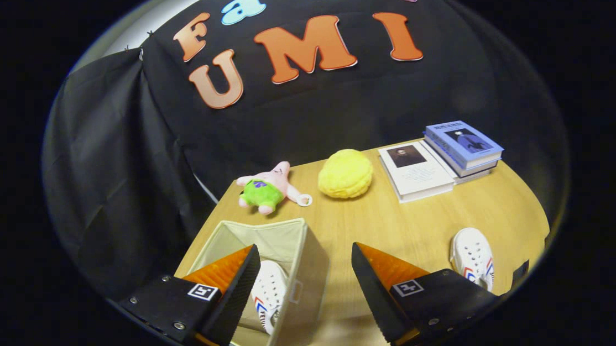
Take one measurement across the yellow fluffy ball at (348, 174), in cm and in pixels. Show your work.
Physical size: about 14.7 cm
Opposite edges: (318, 174), (372, 174)
Apparent size = 372 - 318 = 54 px
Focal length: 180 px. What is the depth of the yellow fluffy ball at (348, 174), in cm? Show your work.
Depth = focal length * physical size / apparent size = 180 * 14.7 / 54 = 49.0 cm
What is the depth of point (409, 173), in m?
0.444
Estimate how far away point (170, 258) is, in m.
0.695
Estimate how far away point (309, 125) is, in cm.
75.3
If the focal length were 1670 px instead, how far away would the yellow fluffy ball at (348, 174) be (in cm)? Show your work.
Depth = focal length * physical size / apparent size = 1670 * 14.7 / 54 = 454.6 cm
